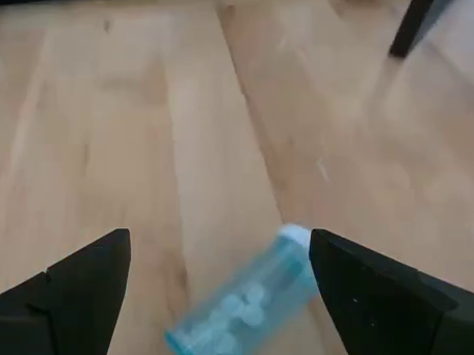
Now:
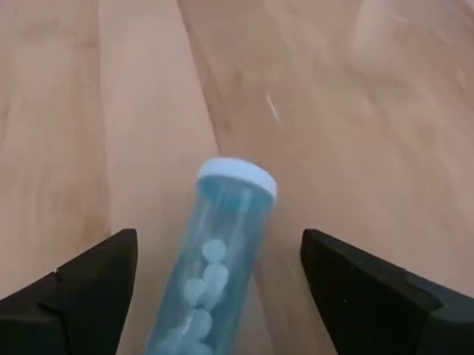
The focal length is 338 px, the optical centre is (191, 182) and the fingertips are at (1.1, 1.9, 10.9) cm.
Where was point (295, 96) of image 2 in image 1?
[342, 162]
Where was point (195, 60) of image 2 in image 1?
[254, 125]
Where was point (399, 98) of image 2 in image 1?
[429, 168]
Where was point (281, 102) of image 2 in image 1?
[330, 167]
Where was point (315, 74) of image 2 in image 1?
[357, 143]
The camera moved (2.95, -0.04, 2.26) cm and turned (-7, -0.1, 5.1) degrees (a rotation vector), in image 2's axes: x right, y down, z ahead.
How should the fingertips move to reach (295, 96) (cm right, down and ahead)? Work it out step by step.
Match in image 1: (342, 162)
Lens distortion: small
Without the rotation = (342, 162) rotated by (7, 0.1, -5.1) degrees = (341, 106)
Parallax in x = 341 - 295 = 46 px
Pixels from centre = 341 - 191 = 150 px
Depth = (focal length * move right - pixels from centre * move ahead) / parallax = (338 * 2.95 - 150 * 2.26) / 46 = (997.1 - 339) / 46 = 658.1 / 46 = 14.3 cm
Right of the camera = (x - centre x) * depth / focal length = (295 - 191) * 14.3 / 338 = 4.4 cm
Down from the camera = (y - centre y) * depth / focal length = (96 - 182) * 14.3 / 338 = -3.6 cm
Offset = (right, down, depth) - fingertips = (4.4, -3.6, 14.3) - (1.1, 1.9, 10.9) = (3.3, -5.5, 3.4) cm
Would closing now pinch that exact spot? no
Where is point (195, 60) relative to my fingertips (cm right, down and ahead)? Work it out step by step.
Match in image 1: (254, 125)
Lens distortion: small
Without the rotation = (254, 125) rotated by (7, 0.1, -5.1) degrees = (249, 76)
Parallax in x = 249 - 195 = 54 px
Pixels from centre = 249 - 191 = 58 px
Depth = (focal length * move right - pixels from centre * move ahead) / parallax = (338 * 2.95 - 58 * 2.26) / 54 = (997.1 - 131.08) / 54 = 866.02 / 54 = 16.0 cm
Right of the camera = (x - centre x) * depth / focal length = (195 - 191) * 16.0 / 338 = 0.2 cm
Down from the camera = (y - centre y) * depth / focal length = (60 - 182) * 16.0 / 338 = -5.8 cm
Offset = (right, down, depth) - fingertips = (0.2, -5.8, 16.0) - (1.1, 1.9, 10.9) = (-0.9, -7.7, 5.1) cm
Would closing now pinch that exact spot? no
